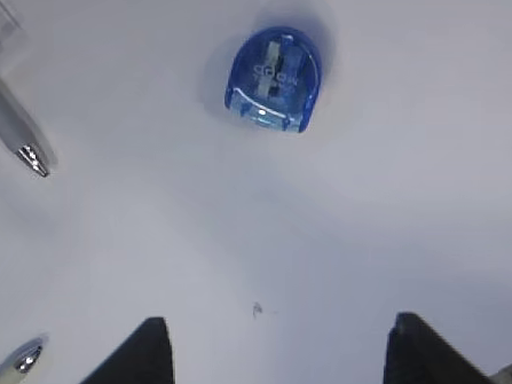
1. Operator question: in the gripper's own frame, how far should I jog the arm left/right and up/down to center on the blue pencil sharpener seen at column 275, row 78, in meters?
0.003 meters to the right / 0.030 meters up
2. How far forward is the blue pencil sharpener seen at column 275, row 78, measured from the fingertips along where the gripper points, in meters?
0.124 meters
